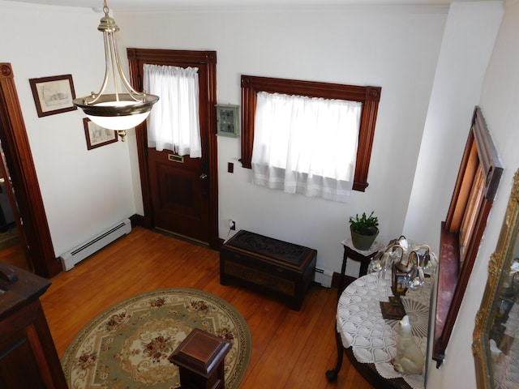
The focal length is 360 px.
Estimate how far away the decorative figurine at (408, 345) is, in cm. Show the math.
Endpoints: (408, 315), (401, 373)
Real span ≈ 30.4 cm
Span in pixels = sqrt((408 - 401)^2 + (373 - 315)^2) = 58 px
Distance from the camera = focal length * real span / span in pixels = 360 * 30.4 / 58 = 188.7 cm
